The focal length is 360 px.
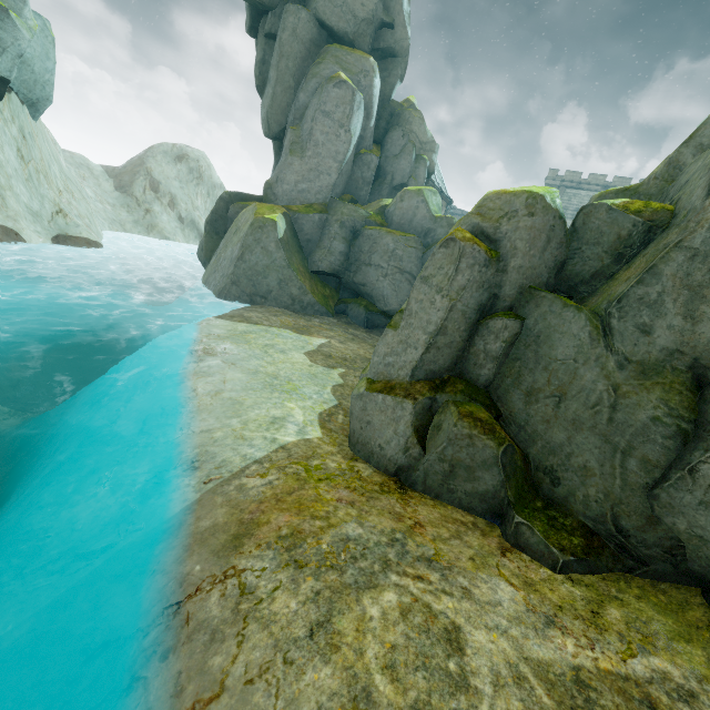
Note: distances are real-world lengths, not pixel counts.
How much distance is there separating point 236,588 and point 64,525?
3.70 metres

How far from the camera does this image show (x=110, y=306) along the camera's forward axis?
23.6 meters

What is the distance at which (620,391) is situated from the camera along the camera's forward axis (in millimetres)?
5176

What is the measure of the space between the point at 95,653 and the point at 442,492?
502cm

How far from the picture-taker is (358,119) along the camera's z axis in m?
23.0

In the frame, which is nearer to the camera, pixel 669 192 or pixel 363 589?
pixel 363 589

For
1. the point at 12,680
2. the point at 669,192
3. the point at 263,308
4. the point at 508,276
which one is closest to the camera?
the point at 12,680

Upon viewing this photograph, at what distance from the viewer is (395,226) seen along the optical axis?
21.5 meters

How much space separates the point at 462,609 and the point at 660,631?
7.76 ft

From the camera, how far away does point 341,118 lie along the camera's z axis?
22.2m

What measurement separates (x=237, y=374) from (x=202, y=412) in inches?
88.8

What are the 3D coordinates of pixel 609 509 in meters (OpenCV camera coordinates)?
(3.57, 2.17, 4.97)

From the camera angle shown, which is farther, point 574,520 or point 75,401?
point 75,401

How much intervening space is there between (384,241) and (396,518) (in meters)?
17.8

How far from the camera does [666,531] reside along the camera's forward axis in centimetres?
466

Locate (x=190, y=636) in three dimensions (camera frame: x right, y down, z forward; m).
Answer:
(-1.79, 3.06, 3.87)

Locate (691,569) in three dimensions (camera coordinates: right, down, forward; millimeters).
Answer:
(4364, 2783, 4602)

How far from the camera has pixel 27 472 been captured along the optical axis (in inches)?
366

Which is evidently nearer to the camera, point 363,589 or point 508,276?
point 363,589

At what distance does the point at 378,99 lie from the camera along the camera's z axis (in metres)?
26.8

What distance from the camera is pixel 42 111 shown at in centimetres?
2522

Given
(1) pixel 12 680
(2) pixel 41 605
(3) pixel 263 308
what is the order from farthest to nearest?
1. (3) pixel 263 308
2. (2) pixel 41 605
3. (1) pixel 12 680

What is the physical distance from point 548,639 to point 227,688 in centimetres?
333
